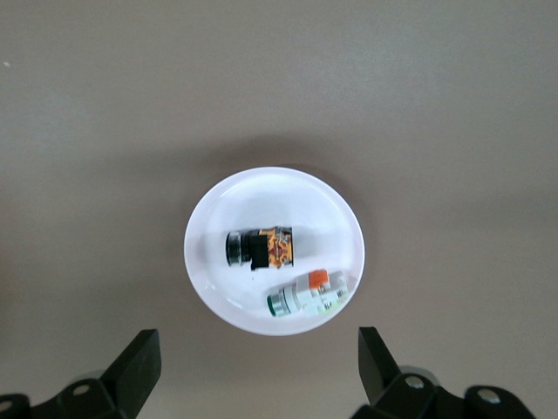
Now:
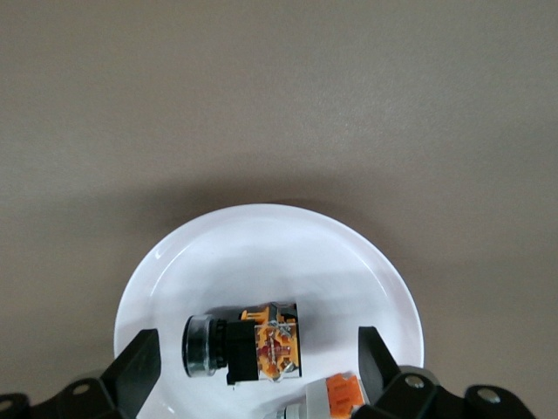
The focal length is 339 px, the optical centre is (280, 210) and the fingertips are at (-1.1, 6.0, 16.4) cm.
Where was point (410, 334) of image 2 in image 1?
[359, 248]
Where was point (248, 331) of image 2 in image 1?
[263, 240]
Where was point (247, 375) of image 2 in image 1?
[262, 263]
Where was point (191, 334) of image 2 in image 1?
[230, 242]
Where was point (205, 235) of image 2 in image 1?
[237, 185]
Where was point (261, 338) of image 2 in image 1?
[271, 244]
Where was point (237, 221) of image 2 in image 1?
[257, 176]
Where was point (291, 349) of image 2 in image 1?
[288, 251]
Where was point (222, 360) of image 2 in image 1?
[248, 256]
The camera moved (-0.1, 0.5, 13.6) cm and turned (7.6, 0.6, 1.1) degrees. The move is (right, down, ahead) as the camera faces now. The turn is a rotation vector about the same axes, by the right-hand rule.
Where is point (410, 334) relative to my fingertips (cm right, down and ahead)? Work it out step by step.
Same point in image 1: (359, 248)
Lens distortion: small
With the camera's turn undone = (359, 248) rotated by (-7.6, -0.6, -1.1) degrees = (358, 293)
Parallax in x = 358 - 410 = -52 px
Pixels from centre = 358 - 280 = 78 px
Depth = (focal length * move right - pixels from centre * move ahead) / parallax = (339 * (-0.1) - 78 * 13.6) / (-52) = (-33.9 - 1060.8) / (-52) = -1094.7 / (-52) = 21.1 cm
Right of the camera = (x - centre x) * depth / focal length = (410 - 280) * 21.1 / 339 = 8.1 cm
Down from the camera = (y - centre y) * depth / focal length = (334 - 210) * 21.1 / 339 = 7.7 cm
From the fingertips = (right, down, depth) - fingertips = (8.1, 7.7, 21.1) - (-1.1, 6.0, 16.4) = (9.2, 1.7, 4.7) cm
Between the fingers? no
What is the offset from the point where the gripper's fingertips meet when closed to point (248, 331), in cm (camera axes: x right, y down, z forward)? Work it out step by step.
Same point in image 1: (263, 240)
Lens distortion: small
With the camera's turn undone = (263, 240) rotated by (-7.6, -0.6, -1.1) degrees = (260, 287)
Parallax in y = 287 - 331 = -44 px
Pixels from centre = 287 - 210 = 77 px
Depth = (focal length * move down - pixels from centre * move ahead) / parallax = (339 * 0.5 - 77 * 13.6) / (-44) = (169.5 - 1047.2) / (-44) = -877.7 / (-44) = 19.9 cm
Right of the camera = (x - centre x) * depth / focal length = (248 - 280) * 19.9 / 339 = -1.9 cm
Down from the camera = (y - centre y) * depth / focal length = (331 - 210) * 19.9 / 339 = 7.1 cm
From the fingertips = (right, down, depth) - fingertips = (-1.9, 7.1, 19.9) - (-1.1, 6.0, 16.4) = (-0.8, 1.1, 3.5) cm
Between the fingers? no
